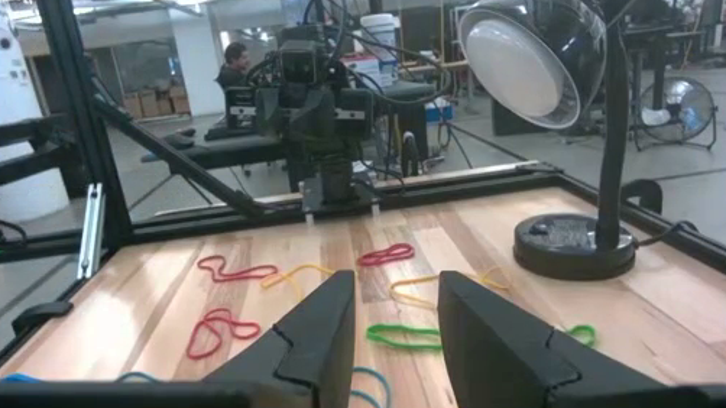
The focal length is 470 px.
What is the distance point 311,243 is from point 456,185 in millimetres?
287

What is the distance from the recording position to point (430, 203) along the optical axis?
30.79 inches

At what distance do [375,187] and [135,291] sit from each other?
414 millimetres

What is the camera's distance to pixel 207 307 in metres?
0.524

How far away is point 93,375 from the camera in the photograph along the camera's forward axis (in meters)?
0.421

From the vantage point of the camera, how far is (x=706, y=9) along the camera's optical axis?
166.11 inches

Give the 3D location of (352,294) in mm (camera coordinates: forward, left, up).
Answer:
(95, 2, -18)

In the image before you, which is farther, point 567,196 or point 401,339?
point 567,196

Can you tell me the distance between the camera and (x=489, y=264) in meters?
0.550

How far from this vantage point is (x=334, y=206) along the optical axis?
76.0 cm

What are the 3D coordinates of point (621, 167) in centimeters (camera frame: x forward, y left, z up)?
(48.9, -26.7, 3.8)

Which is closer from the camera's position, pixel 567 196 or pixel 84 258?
pixel 84 258

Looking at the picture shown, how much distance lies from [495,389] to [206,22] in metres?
4.704

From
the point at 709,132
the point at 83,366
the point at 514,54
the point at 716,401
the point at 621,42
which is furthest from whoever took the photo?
the point at 709,132

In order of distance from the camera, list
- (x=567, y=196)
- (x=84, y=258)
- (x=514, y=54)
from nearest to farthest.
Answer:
1. (x=514, y=54)
2. (x=84, y=258)
3. (x=567, y=196)

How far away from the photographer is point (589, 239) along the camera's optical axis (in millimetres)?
510

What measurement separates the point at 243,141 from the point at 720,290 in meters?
1.095

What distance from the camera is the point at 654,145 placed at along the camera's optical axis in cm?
391.2

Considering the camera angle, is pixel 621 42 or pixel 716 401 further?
pixel 621 42

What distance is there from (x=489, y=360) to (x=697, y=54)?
5.357 meters

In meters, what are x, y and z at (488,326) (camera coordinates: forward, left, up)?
(0.077, -0.020, -0.020)

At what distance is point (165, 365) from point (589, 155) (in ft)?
12.175

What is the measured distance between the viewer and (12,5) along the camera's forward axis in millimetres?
3463
